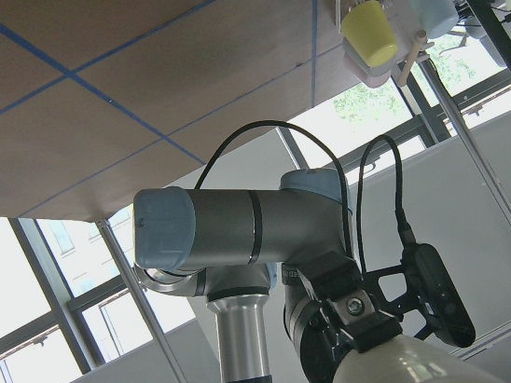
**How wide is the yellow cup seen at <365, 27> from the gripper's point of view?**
2.6 in

